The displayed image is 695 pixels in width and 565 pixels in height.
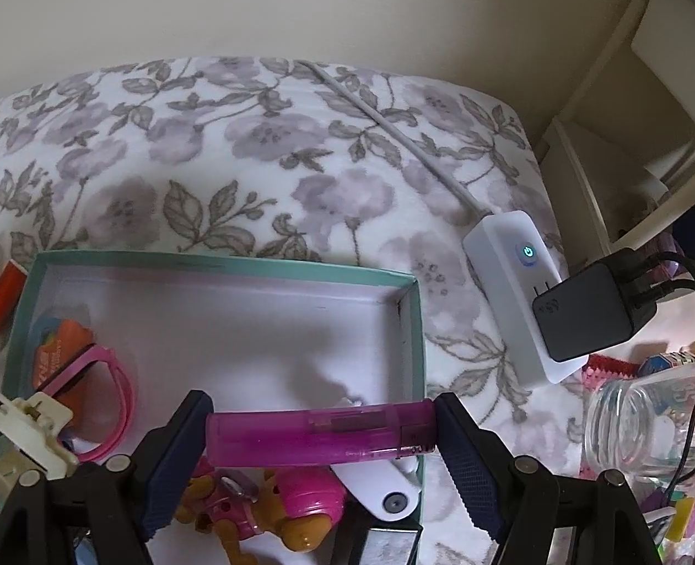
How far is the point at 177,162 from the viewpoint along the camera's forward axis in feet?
0.715

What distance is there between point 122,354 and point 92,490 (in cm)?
12.9

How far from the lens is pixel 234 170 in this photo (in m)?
0.222

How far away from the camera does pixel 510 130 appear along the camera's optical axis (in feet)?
1.004

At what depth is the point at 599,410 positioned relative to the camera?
19.9cm

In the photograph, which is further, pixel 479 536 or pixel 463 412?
pixel 479 536

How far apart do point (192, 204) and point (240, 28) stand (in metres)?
0.225

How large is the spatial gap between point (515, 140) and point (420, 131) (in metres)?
0.116

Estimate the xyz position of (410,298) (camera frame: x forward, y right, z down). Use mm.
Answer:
(181, 34, 8)

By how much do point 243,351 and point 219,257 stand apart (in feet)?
0.170

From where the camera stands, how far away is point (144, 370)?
15.7 centimetres

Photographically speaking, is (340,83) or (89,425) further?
(340,83)

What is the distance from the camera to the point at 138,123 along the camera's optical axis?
23.1 centimetres

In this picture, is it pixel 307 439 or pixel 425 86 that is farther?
pixel 425 86

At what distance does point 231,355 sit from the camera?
0.170 meters

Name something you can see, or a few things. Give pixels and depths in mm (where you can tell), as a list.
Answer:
- toy dog [257, 510]: 118 mm
- white power strip [516, 290]: 190 mm
- clear jar [643, 422]
- purple lighter [318, 436]: 100 mm
- black adapter [588, 312]: 140 mm

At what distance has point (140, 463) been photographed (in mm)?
64

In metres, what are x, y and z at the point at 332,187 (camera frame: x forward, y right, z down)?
(0.228, -0.010, -0.065)
